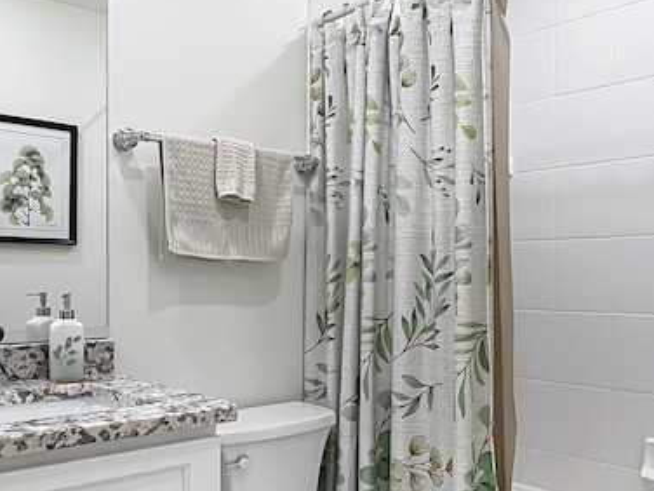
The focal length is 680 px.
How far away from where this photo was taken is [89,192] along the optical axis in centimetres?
169

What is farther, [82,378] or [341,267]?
[341,267]

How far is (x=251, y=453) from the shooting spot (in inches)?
65.7

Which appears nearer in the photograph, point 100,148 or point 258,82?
point 100,148

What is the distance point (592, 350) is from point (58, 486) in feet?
6.27

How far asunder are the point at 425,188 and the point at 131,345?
0.88 meters

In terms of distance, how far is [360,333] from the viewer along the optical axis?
76.9 inches

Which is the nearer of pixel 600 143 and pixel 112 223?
pixel 112 223

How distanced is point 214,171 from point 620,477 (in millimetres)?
1655

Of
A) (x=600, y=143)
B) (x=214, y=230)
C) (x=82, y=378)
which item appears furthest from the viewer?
(x=600, y=143)

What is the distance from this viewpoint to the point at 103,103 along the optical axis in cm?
172

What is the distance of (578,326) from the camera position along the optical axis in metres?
2.47

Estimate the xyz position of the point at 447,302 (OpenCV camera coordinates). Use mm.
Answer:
(307, 146, 1785)

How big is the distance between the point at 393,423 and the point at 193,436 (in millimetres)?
717

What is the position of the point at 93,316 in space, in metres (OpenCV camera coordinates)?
(-0.59, 0.18, 1.67)

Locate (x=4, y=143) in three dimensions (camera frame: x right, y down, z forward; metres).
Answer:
(-0.77, -0.24, 1.57)

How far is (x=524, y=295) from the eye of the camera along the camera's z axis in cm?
260

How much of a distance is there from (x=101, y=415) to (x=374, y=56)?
1.27 metres

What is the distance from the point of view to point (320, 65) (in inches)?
86.0

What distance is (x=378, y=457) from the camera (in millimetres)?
1924

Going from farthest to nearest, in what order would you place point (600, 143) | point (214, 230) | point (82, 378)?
point (600, 143) > point (214, 230) > point (82, 378)

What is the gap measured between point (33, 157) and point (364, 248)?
92 cm

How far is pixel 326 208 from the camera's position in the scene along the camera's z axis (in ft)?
7.00
